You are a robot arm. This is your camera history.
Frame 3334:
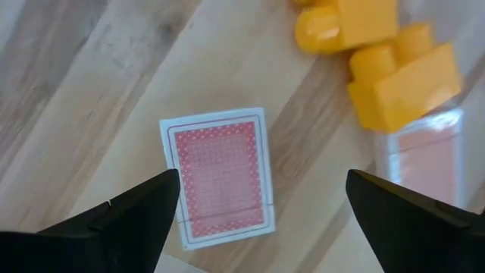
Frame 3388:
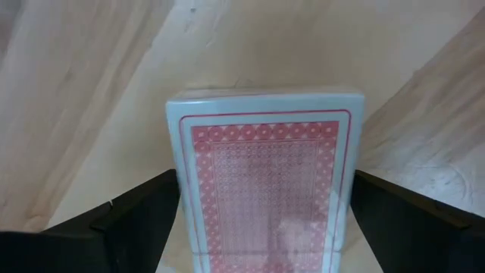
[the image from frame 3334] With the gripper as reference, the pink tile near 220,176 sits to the left.
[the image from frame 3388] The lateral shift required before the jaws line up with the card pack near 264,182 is 0.2 centimeters left.
